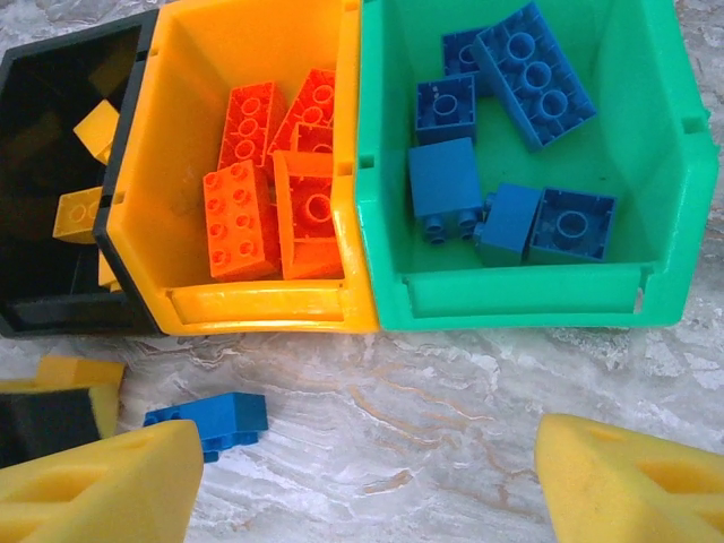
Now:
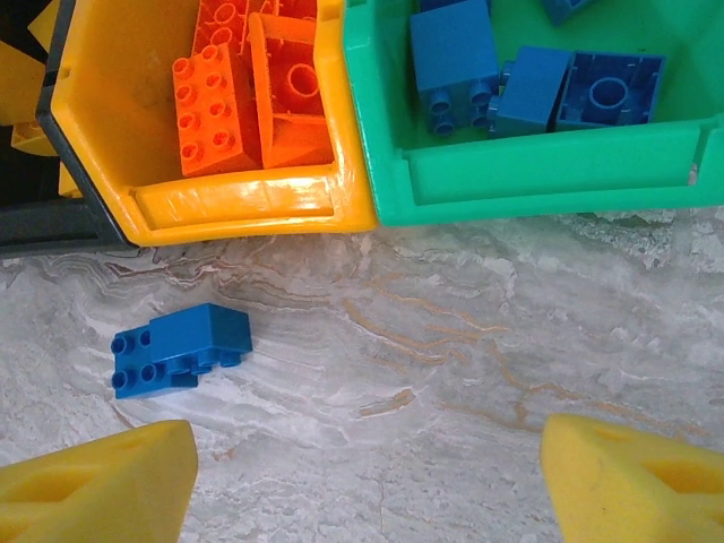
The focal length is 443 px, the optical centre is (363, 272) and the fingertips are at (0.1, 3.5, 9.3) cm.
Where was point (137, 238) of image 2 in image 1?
[170, 330]
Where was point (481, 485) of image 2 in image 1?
out of view
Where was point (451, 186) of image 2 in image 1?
[443, 304]
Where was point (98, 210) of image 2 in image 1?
[138, 307]
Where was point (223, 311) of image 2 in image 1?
[244, 397]
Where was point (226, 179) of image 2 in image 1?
[251, 286]
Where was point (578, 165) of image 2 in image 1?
[546, 294]
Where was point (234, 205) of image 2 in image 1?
[257, 307]
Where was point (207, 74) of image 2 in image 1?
[234, 188]
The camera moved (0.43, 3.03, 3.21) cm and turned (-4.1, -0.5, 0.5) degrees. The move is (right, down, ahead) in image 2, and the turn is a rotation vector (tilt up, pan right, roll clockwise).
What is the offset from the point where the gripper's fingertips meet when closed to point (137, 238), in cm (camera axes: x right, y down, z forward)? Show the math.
Match in image 1: (170, 330)
Lens distortion: small
Without the rotation = (170, 330) rotated by (4.1, 0.5, -0.5) degrees = (176, 299)
Parallax in y = 299 - 238 = 61 px
Pixels from centre = 299 - 272 = 27 px
Depth = (focal length × move down - pixels from centre × move ahead) / parallax = (443 × 3.03 - 27 × 3.21) / 61 = (1342.29 - 86.67) / 61 = 1255.62 / 61 = 20.6 cm
Right of the camera = (x - centre x) × depth / focal length = (137 - 363) × 20.6 / 443 = -10.5 cm
Down from the camera = (y - centre y) × depth / focal length = (238 - 272) × 20.6 / 443 = -1.6 cm
Offset = (right, down, depth) - fingertips = (-10.5, -1.6, 20.6) - (0.1, 3.5, 9.3) = (-10.6, -5.1, 11.3) cm
Between the fingers? no
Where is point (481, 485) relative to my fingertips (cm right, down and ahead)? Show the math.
Match in image 1: out of view, so can't triangulate
Estimated depth ≈ 16.7 cm
Right of the camera = (x - centre x) × depth / focal length = (481 - 363) × 16.7 / 443 = 4.4 cm
Down from the camera = (y - centre y) × depth / focal length = (485 - 272) × 16.7 / 443 = 8.0 cm
Offset = (right, down, depth) - fingertips = (4.4, 8.0, 16.7) - (0.1, 3.5, 9.3) = (4.3, 4.5, 7.4) cm
Between the fingers? no
